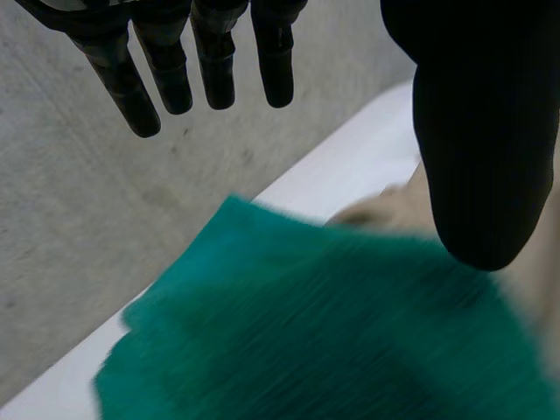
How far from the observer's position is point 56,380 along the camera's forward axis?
435 millimetres

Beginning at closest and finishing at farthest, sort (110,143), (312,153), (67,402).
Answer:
(67,402) → (110,143) → (312,153)

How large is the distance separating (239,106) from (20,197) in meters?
0.374

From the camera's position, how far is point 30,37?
0.461 m

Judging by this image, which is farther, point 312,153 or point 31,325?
point 312,153

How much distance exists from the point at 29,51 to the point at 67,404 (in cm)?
45.3

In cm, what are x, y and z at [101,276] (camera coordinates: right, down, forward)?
(-26.7, 9.4, 50.9)

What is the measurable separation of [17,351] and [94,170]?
26.3 cm

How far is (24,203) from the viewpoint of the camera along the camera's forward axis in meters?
0.456

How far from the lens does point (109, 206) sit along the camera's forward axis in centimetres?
51.6

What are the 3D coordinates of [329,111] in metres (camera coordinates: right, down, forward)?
(0.110, -0.229, 0.775)

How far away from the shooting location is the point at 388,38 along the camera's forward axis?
894mm

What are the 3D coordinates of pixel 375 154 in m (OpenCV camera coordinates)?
(0.136, -0.084, 0.493)

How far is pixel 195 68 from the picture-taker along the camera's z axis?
23.31 inches

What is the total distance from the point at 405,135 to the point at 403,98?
0.242 m

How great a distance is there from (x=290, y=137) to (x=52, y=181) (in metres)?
0.427

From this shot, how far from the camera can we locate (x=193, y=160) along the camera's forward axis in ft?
1.940

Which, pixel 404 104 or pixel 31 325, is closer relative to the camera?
pixel 31 325

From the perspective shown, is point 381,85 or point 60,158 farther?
point 381,85

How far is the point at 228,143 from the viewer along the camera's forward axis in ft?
2.067

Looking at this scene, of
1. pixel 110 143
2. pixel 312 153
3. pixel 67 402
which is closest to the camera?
pixel 67 402

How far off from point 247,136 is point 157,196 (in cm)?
20.4

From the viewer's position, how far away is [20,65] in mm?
455
